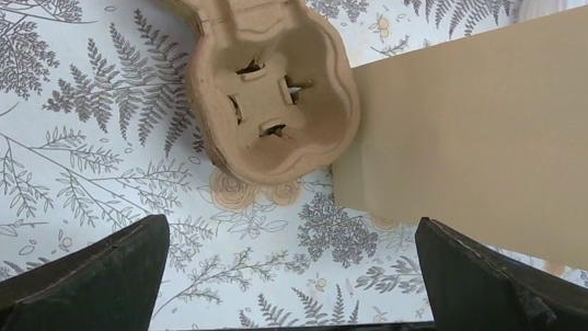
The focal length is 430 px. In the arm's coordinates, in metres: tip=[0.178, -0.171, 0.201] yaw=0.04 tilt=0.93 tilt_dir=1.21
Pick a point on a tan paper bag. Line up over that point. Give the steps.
Tan paper bag: pixel (510, 135)
Spot straight below the gripper: (176, 191)
Gap right in the picture ≈ 0.121 m
Gap up in the picture ≈ 0.036 m
Picture right, in the arm's axes = (cos(yaw), sin(yaw)) = (cos(0.04), sin(0.04)) = (0.999, 0.040)
Picture up, in the arm's axes = (-sin(yaw), cos(yaw)) = (-0.040, 0.999)
Move = gap right × picture right + gap up × picture up = 0.121 × (0.999, 0.040) + 0.036 × (-0.040, 0.999) = (0.119, 0.041) m
Goal = tip + move = (0.178, -0.171) + (0.119, 0.041) = (0.297, -0.130) m
Length of the move = √(0.119² + 0.041²) = 0.126 m
Already lined up (within 0.02 m)? 0.126 ≥ 0.02, so no
